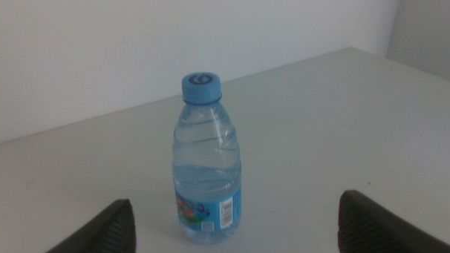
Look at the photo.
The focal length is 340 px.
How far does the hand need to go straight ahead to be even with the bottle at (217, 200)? ~168 millimetres
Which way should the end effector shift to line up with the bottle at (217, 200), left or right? Left
